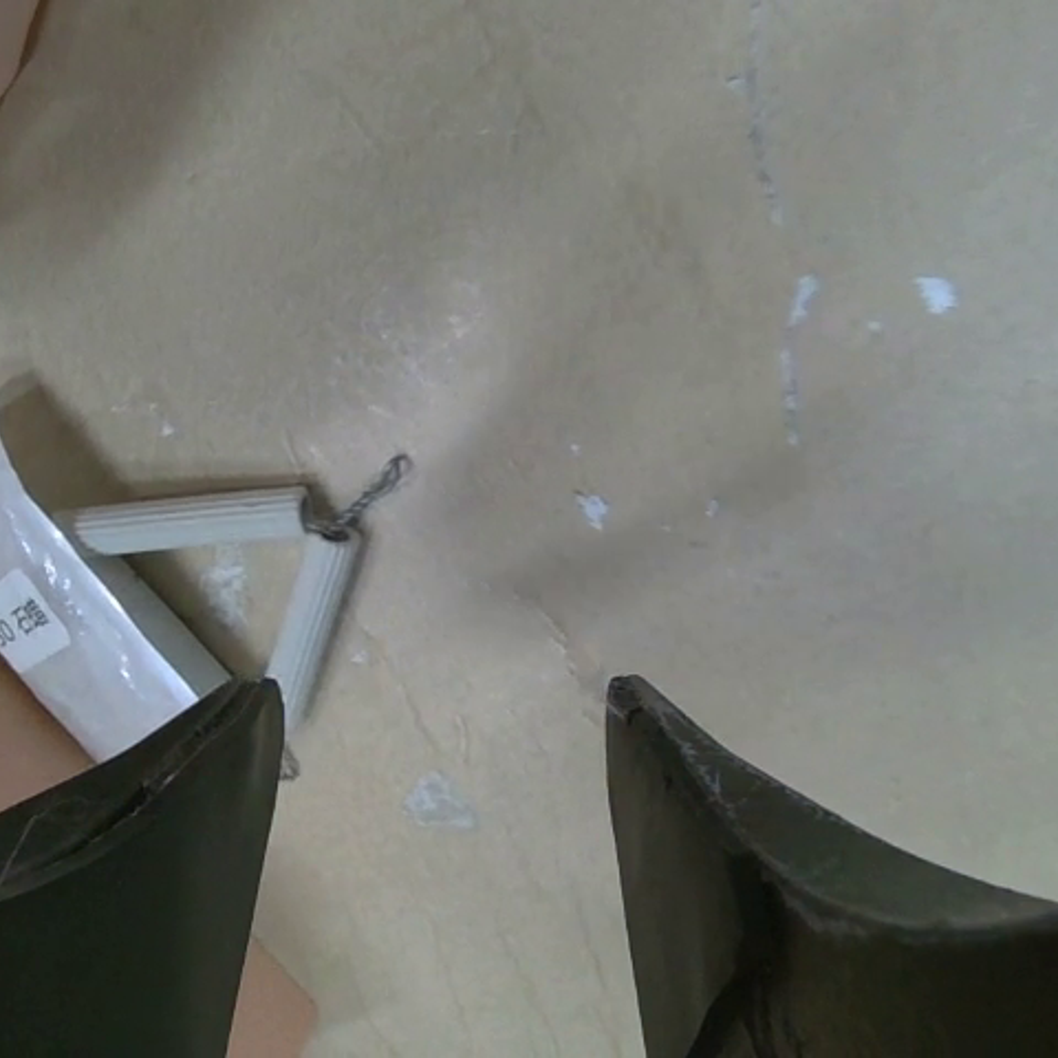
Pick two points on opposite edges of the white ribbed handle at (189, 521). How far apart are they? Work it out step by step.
Physical size ≈ 5.0 cm
Edges: (70, 533), (301, 511)
Size in the image = √((301 − 70)² + (533 − 511)²) = 232 px
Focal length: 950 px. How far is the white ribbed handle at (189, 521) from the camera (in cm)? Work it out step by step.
Distance from the camera = focal length × physical size / size in the image = 950 × 5.0 / 232 = 20.5 cm
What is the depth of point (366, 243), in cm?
17.5
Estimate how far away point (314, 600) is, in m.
0.204
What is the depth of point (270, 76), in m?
0.166
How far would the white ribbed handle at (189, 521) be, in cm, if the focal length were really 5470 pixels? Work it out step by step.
Distance from the camera = focal length × physical size / size in the image = 5470 × 5.0 / 232 = 117.9 cm
